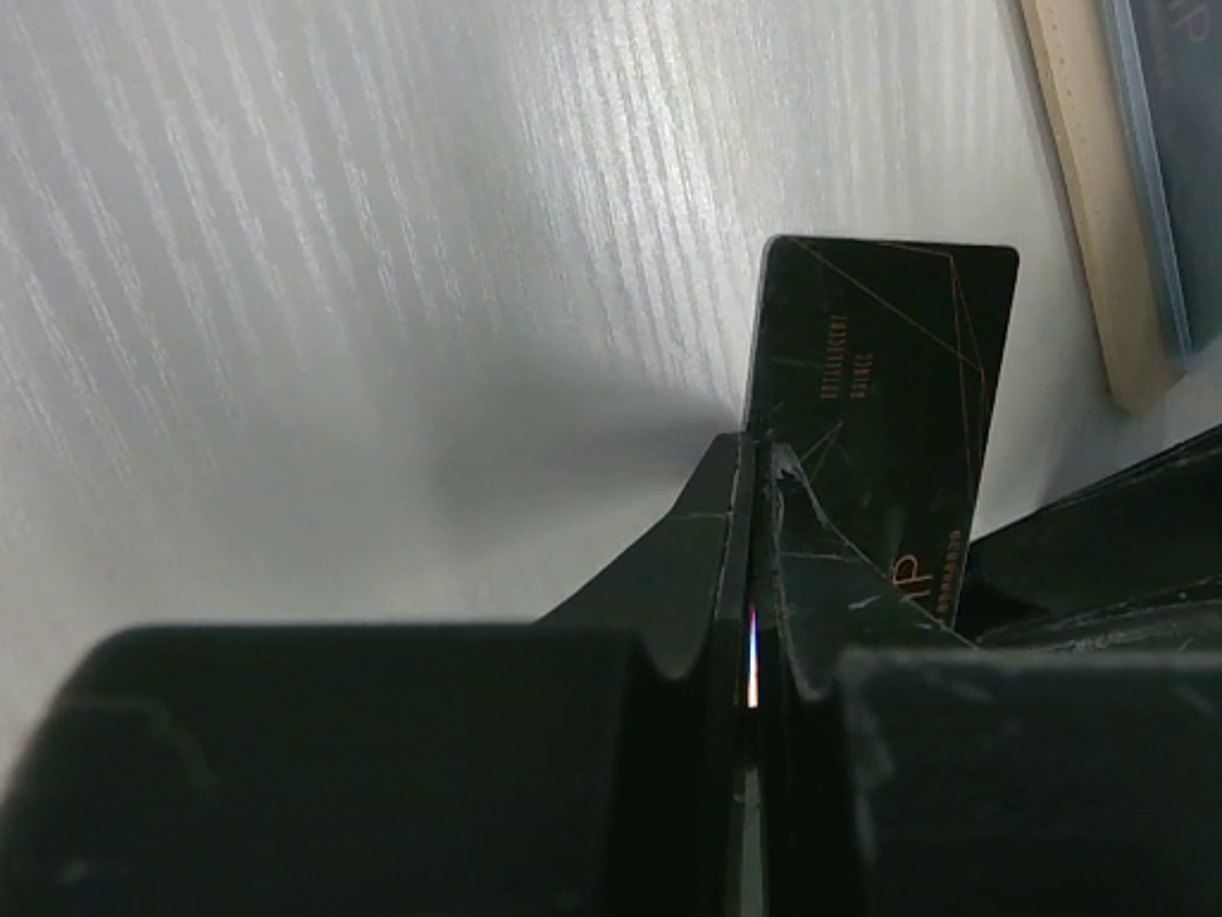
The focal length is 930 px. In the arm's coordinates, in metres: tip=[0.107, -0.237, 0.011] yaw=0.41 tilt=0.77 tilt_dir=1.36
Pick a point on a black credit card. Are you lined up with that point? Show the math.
Black credit card: at (882, 334)
Spot straight below the gripper: (740, 460)
Gap right in the image ≈ 0.026 m
Gap up in the image ≈ 0.018 m
Image right, in the arm's axes = (cos(yaw), sin(yaw)) = (cos(0.41), sin(0.41)) = (0.917, 0.399)
Image up, in the arm's axes = (-sin(yaw), cos(yaw)) = (-0.399, 0.917)
Move = gap right × image right + gap up × image up = 0.026 × (0.917, 0.399) + 0.018 × (-0.399, 0.917) = (0.017, 0.027) m
Target = tip + move = (0.107, -0.237) + (0.017, 0.027) = (0.124, -0.210) m
Distance to move = √(0.017² + 0.027²) = 0.032 m
Lined up (within 0.02 m)? 0.032 ≥ 0.02, so no
